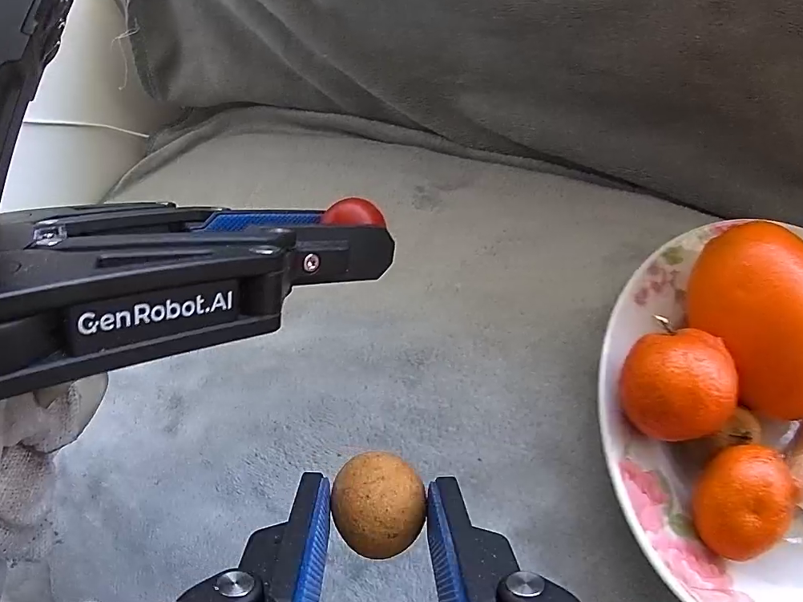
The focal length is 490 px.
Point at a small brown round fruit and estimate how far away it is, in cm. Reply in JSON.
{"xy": [380, 501], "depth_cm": 11.5}
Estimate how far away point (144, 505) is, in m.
0.218
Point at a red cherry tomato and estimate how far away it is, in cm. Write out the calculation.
Pixel: (349, 212)
Edge pixels: (326, 209), (381, 213)
Apparent size = √((381 - 326)² + (213 - 209)²) = 55 px
Actual size ≈ 1.9 cm
Distance = focal length · actual size / apparent size = 490 · 1.9 / 55 = 16.9 cm
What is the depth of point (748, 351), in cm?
13.0
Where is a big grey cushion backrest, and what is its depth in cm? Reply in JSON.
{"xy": [732, 38], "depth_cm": 12.3}
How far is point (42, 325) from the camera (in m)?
0.071
